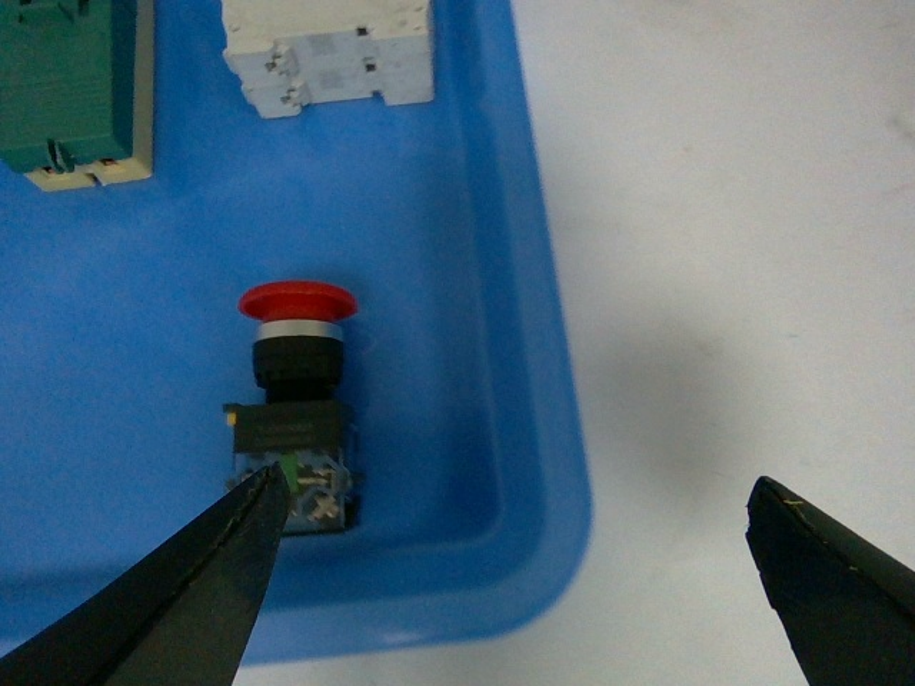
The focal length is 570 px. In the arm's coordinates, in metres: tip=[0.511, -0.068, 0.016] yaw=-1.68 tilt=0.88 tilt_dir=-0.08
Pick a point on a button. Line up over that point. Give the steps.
Button: at (296, 395)
Going straight down, the gripper lands at: (486, 512)
Gap right in the image ≈ -0.059 m
Gap up in the image ≈ 0.031 m
Image right, in the arm's axes = (cos(yaw), sin(yaw)) = (cos(-1.68), sin(-1.68)) = (-0.109, -0.994)
Image up, in the arm's axes = (-sin(yaw), cos(yaw)) = (0.994, -0.109)
Move = gap right × image right + gap up × image up = -0.059 × (-0.109, -0.994) + 0.031 × (0.994, -0.109) = (0.037, 0.055) m
New position = tip + move = (0.511, -0.068) + (0.037, 0.055) = (0.548, -0.013) m
Length of the move = √(0.037² + 0.055²) = 0.066 m
Lined up already (within 0.02 m)? 0.066 ≥ 0.02, so no
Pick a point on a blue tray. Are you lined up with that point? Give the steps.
Blue tray: at (472, 287)
Going straight down, the gripper lands at: (486, 512)
Gap right in the image ≈ -0.006 m
Gap up in the image ≈ 0.082 m
Image right, in the arm's axes = (cos(yaw), sin(yaw)) = (cos(-1.68), sin(-1.68)) = (-0.109, -0.994)
Image up, in the arm's axes = (-sin(yaw), cos(yaw)) = (0.994, -0.109)
Move = gap right × image right + gap up × image up = -0.006 × (-0.109, -0.994) + 0.082 × (0.994, -0.109) = (0.082, -0.003) m
New position = tip + move = (0.511, -0.068) + (0.082, -0.003) = (0.593, -0.071) m
Length of the move = √(0.082² + (-0.003)²) = 0.082 m
Lined up (within 0.02 m)? 0.082 ≥ 0.02, so no
